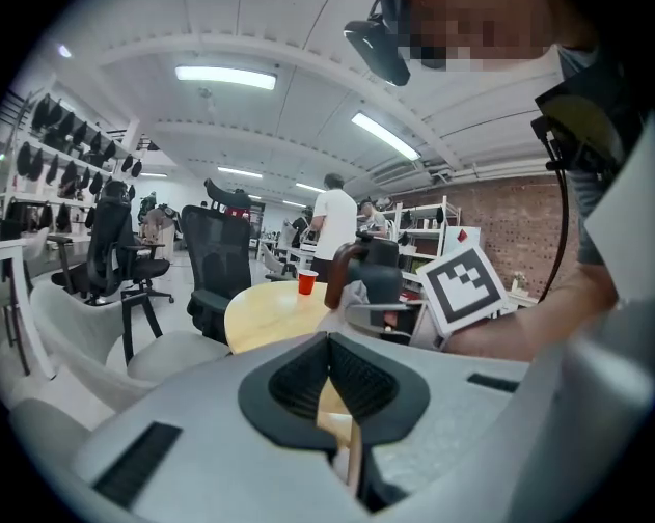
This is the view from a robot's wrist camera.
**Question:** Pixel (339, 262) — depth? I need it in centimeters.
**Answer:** 24.1cm.

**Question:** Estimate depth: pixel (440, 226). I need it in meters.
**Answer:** 2.278m.

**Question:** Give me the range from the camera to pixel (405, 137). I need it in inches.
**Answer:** 86.9in.

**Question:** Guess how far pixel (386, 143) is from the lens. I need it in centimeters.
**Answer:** 255.1cm.

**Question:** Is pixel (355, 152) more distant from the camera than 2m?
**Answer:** Yes.

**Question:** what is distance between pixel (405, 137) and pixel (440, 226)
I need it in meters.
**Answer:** 1.748m.

